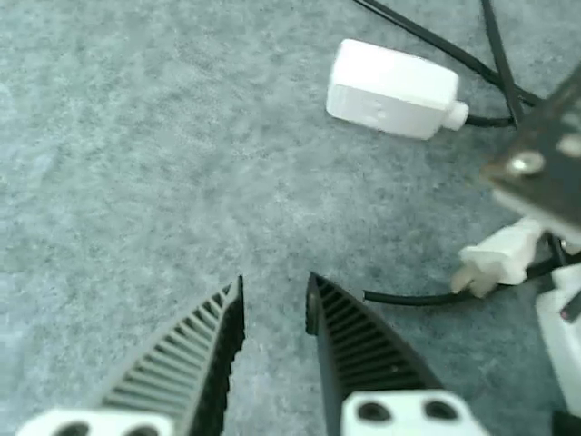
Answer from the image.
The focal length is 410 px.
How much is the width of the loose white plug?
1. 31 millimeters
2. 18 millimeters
2.
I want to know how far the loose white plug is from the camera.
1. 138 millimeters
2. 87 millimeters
1.
